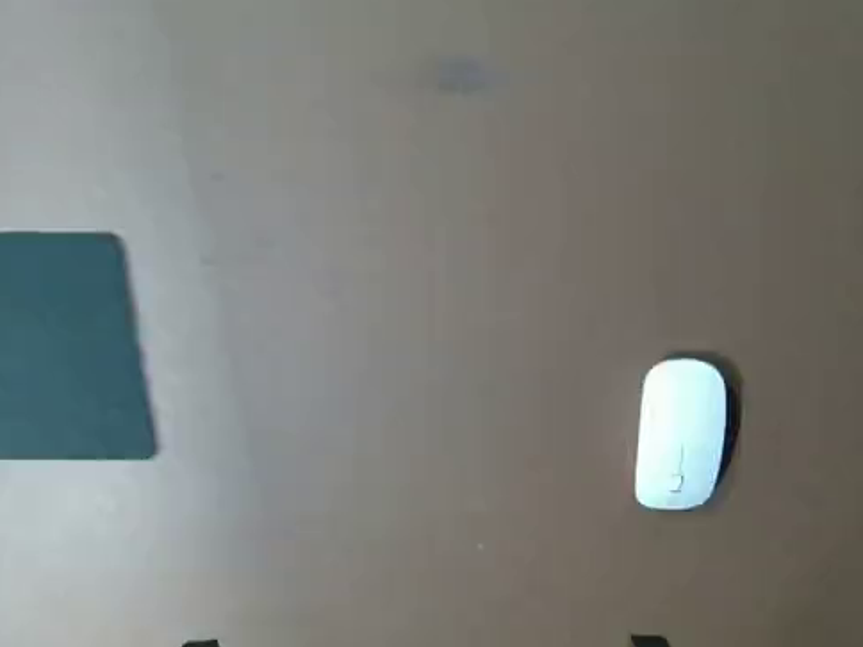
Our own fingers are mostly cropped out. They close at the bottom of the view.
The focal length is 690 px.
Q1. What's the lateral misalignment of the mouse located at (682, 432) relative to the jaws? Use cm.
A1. 15.8 centimetres right.

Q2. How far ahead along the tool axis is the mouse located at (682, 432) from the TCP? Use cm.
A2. 33.5 centimetres.

